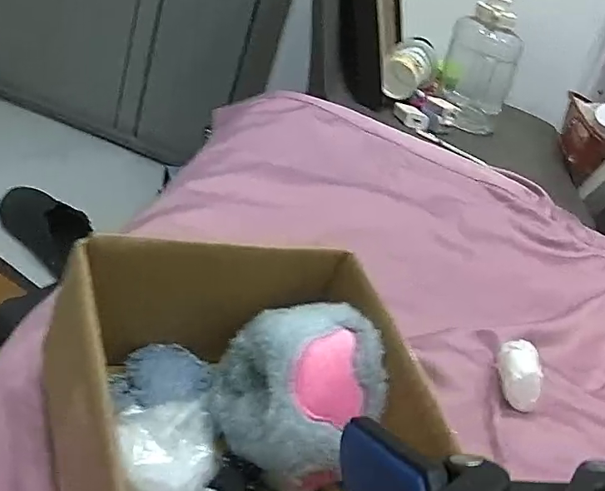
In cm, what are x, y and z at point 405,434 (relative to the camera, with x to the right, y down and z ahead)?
(5.5, 9.3, 30.1)

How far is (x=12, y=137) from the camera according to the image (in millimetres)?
1365

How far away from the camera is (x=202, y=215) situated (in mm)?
495

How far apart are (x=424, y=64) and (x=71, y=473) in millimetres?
918

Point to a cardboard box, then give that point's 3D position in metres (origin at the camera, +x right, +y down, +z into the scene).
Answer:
(78,389), at (-0.094, 0.062, 0.248)

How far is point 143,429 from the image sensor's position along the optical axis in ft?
0.874

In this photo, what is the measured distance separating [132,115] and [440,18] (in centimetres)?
76.3

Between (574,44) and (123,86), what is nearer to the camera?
(574,44)

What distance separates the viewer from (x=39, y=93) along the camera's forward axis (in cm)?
148.3

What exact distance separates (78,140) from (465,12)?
3.130 feet

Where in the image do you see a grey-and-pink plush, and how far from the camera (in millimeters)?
[307,380], 292 millimeters

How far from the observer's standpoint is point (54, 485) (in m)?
0.270

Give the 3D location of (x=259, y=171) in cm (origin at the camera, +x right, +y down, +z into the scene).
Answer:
(-3.9, -6.8, 57.4)

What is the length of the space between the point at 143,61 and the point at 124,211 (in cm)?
37.7

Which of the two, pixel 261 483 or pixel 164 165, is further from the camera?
pixel 164 165

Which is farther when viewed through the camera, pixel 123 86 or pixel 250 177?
pixel 123 86

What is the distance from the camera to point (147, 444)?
258mm

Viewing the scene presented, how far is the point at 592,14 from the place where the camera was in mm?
1079

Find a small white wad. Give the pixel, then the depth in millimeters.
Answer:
(519, 374), 433 millimeters

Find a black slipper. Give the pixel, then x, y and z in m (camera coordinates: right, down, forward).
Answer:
[45,222], at (-0.454, -0.044, 1.037)

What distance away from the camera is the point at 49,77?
4.775 feet
